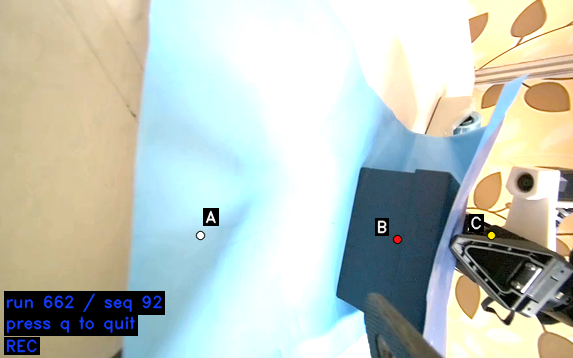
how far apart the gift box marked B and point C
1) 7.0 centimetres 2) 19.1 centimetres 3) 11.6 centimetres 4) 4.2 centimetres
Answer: 2
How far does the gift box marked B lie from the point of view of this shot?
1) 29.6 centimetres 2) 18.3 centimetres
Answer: 2
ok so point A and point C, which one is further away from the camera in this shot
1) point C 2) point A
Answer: 1
